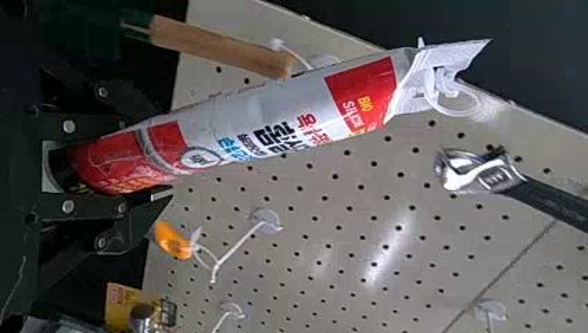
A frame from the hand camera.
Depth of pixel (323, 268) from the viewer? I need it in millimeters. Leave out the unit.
375
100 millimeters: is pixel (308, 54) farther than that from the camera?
yes
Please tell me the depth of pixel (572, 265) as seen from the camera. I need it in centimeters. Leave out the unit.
31.6
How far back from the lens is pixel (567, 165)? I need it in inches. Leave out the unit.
11.0
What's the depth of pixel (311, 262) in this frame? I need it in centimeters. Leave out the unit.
37.5
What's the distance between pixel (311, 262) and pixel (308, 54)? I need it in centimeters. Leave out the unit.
24.4
